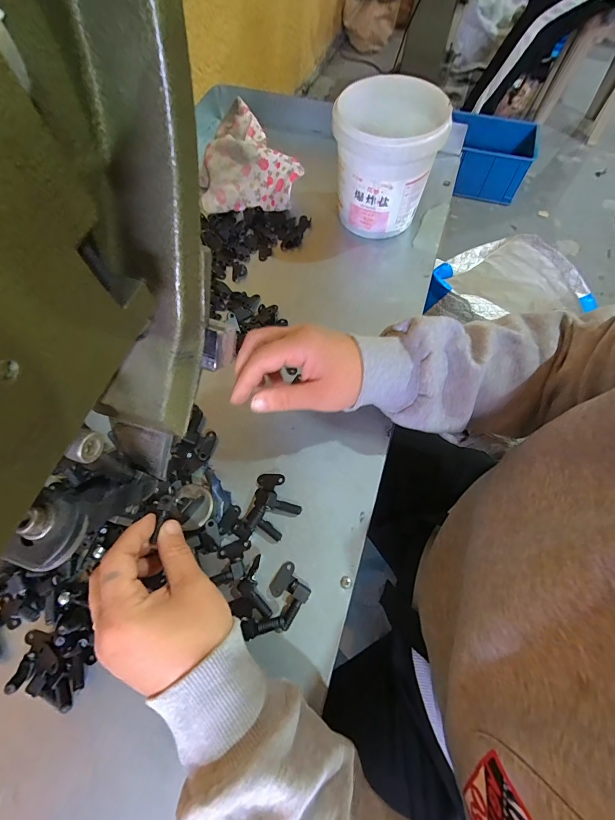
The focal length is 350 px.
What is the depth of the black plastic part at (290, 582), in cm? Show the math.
Edge pixels: (280, 566), (304, 603)
Physical size ~ 3.7 cm
Size in the image = sqrt((304 - 280)**2 + (603 - 566)**2) = 44 px
Distance = focal length * physical size / size in the image = 350 * 3.7 / 44 = 29.4 cm
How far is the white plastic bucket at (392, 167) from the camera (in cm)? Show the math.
Edge pixels: (389, 74), (389, 238)
Physical size ~ 20.0 cm
Size in the image = 238 - 74 = 164 px
Distance = focal length * physical size / size in the image = 350 * 20.0 / 164 = 42.7 cm
